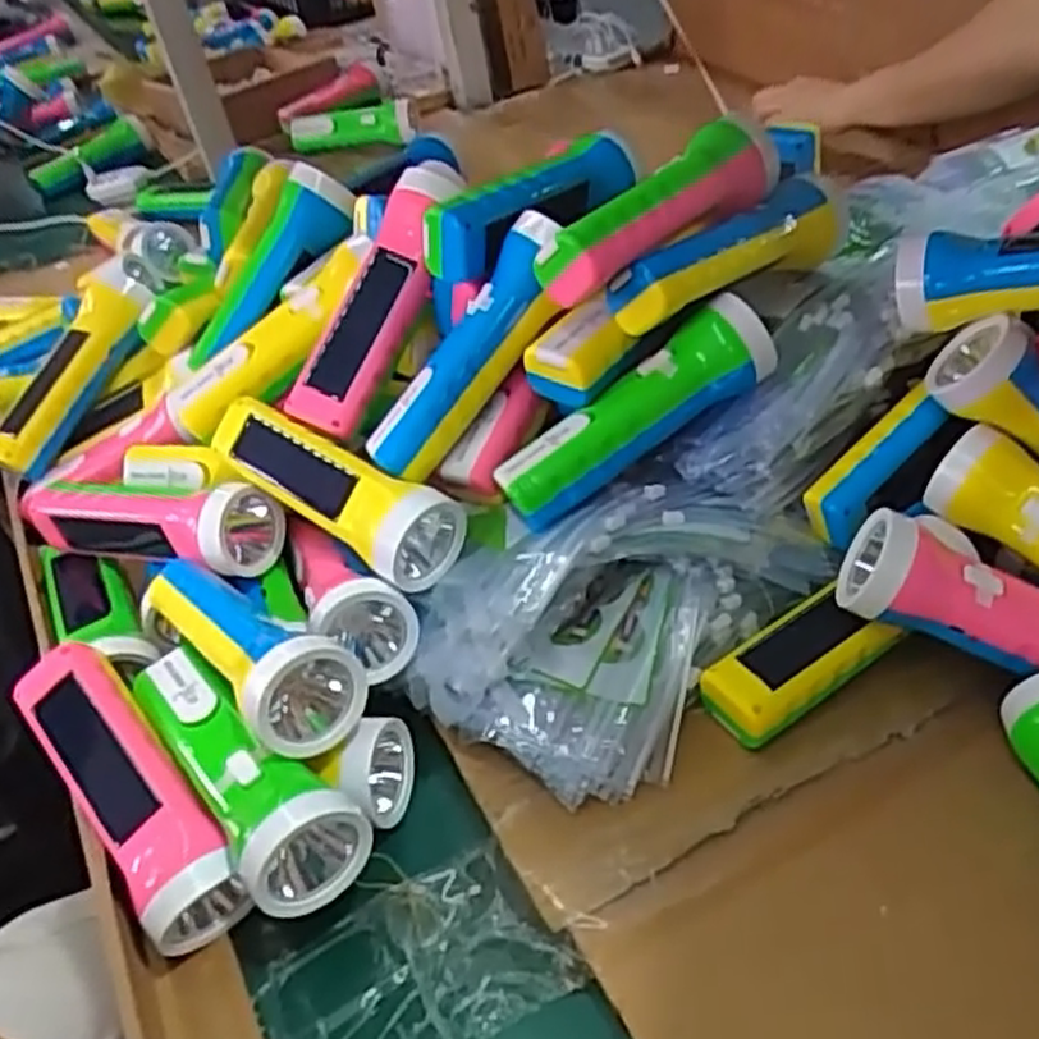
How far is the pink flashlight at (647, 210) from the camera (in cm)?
52.1
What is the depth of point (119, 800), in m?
0.44
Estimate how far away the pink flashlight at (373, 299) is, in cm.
57.4
